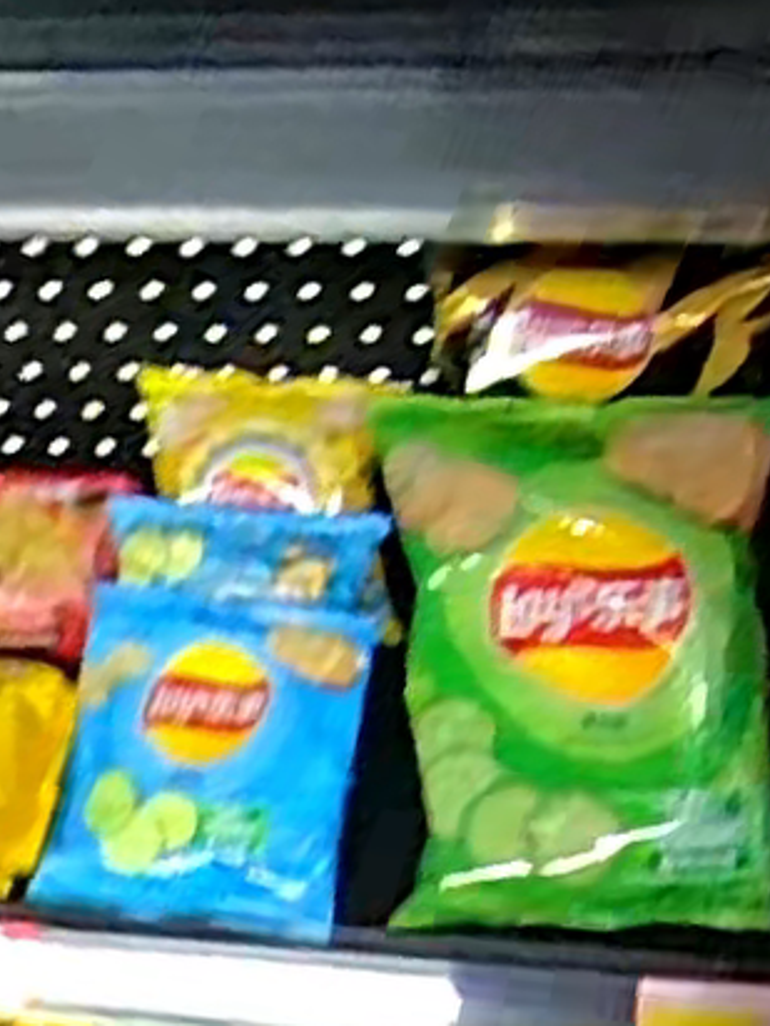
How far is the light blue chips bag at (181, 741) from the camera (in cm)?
73.2
